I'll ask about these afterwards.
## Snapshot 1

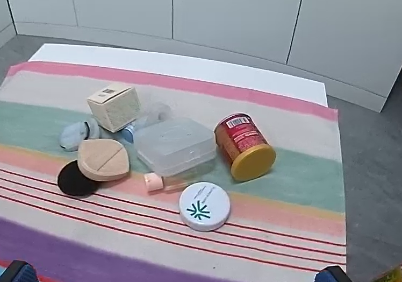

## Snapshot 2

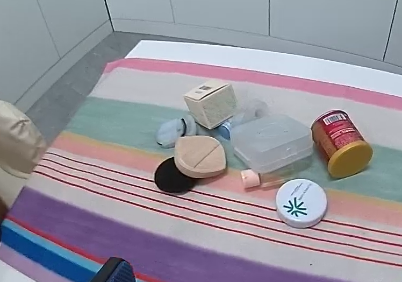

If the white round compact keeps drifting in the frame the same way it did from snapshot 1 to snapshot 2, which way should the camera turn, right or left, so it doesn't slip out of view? right
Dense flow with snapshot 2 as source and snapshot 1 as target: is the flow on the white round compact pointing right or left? left
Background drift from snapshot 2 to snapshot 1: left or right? left
